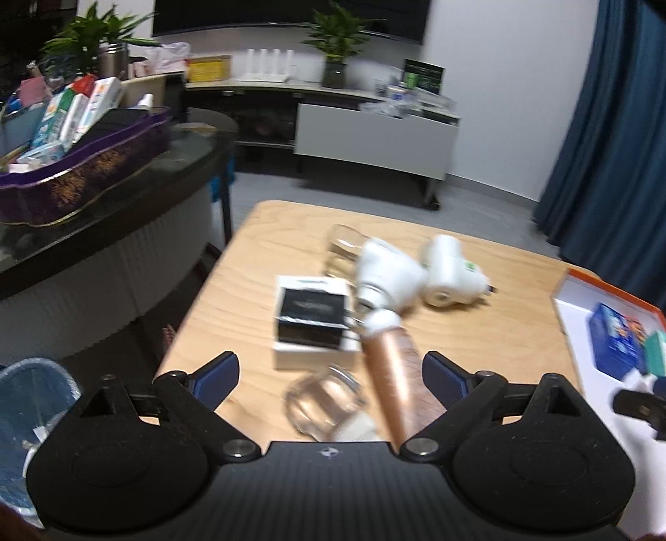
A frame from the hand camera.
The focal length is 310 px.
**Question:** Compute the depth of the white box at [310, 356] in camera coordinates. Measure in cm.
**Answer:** Roughly 21.2 cm.

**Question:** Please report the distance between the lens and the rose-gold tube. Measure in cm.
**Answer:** That's 20.3 cm.

